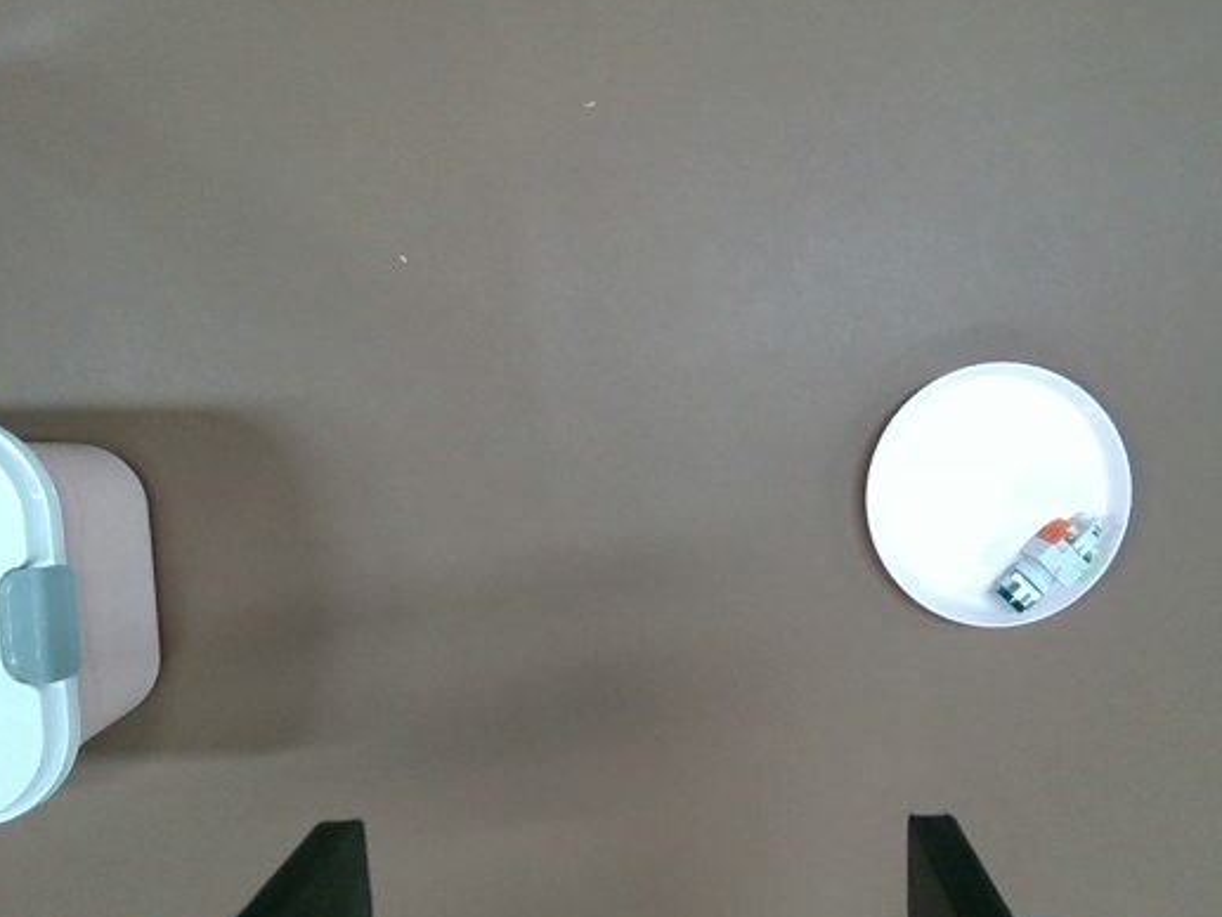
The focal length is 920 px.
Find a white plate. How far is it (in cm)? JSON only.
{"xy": [956, 488], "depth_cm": 64.5}
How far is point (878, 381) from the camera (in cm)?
64.3
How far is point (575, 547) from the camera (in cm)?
65.6
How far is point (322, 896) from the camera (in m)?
0.131
